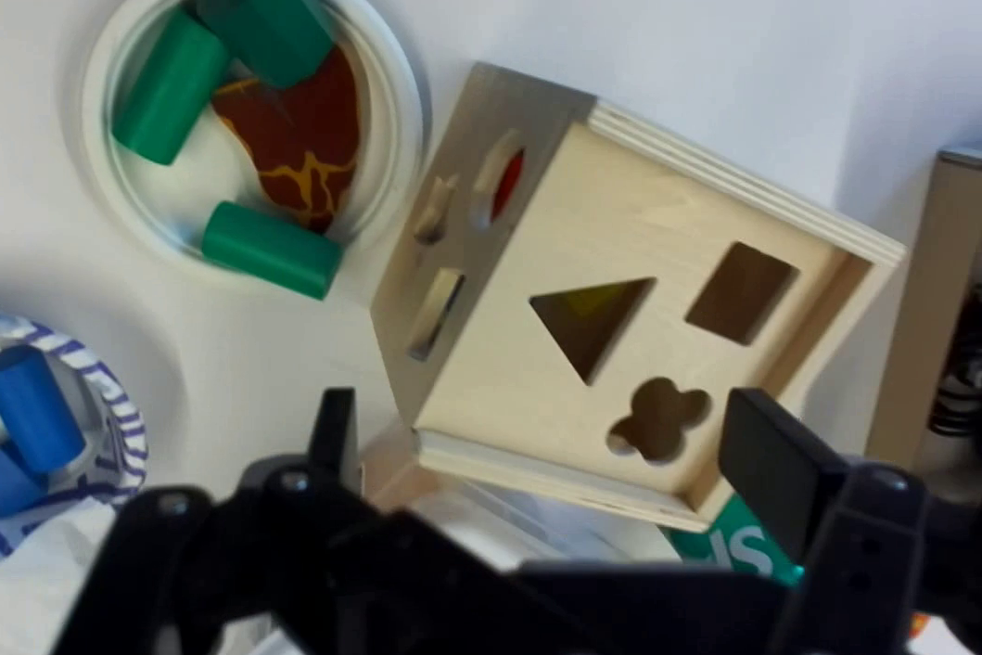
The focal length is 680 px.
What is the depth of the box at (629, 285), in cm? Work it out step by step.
Real size ≈ 13.9 cm
Opposite edges: (530, 492), (696, 148)
Apparent size = √((696 - 530)² + (492 - 148)²) = 382 px
Depth = focal length × real size / apparent size = 680 × 13.9 / 382 = 24.7 cm
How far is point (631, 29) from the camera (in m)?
0.331
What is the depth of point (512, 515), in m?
0.340
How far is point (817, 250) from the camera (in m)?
0.252
